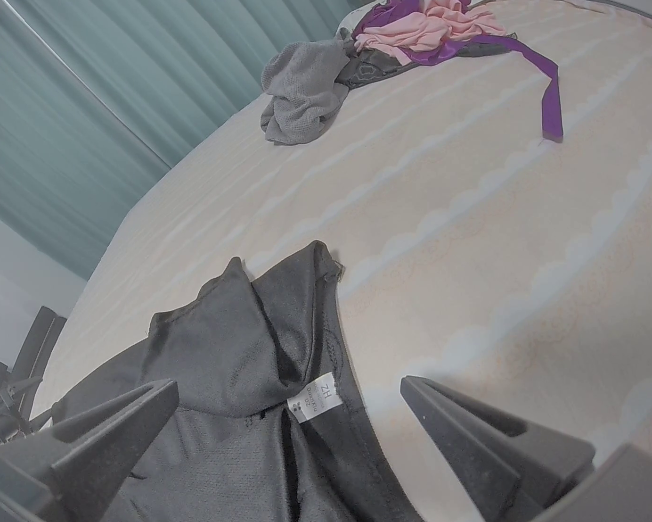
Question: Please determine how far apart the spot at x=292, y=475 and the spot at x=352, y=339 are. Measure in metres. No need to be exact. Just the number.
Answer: 0.08

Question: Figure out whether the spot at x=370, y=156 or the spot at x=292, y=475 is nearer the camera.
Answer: spot at x=292, y=475

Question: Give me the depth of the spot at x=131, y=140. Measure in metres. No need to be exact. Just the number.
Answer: 1.16

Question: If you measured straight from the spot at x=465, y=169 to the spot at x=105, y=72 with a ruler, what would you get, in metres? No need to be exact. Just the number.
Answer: 1.83

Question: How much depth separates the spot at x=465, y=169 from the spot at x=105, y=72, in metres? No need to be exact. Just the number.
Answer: 0.65

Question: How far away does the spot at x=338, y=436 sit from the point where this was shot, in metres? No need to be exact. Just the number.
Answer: 0.11

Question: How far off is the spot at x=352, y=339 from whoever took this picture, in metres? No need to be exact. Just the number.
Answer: 0.14

